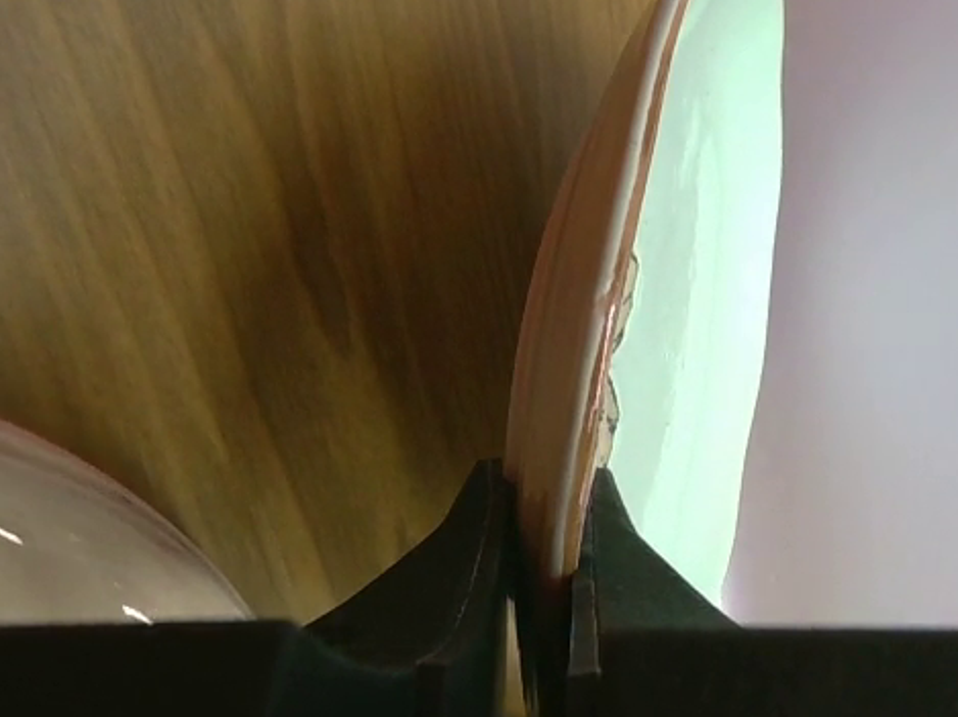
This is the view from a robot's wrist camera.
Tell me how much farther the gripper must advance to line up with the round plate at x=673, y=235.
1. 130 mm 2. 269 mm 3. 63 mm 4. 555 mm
3
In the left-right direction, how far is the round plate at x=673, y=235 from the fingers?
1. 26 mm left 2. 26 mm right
2
